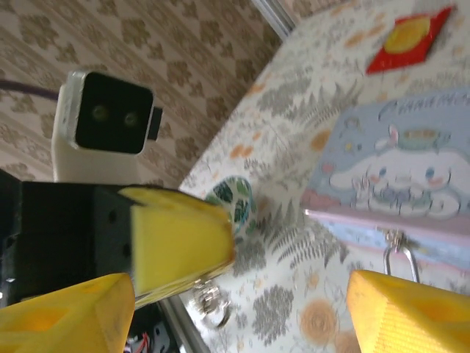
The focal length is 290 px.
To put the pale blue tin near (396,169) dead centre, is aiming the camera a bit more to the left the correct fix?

no

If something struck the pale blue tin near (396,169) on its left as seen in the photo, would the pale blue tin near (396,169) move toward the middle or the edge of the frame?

the edge

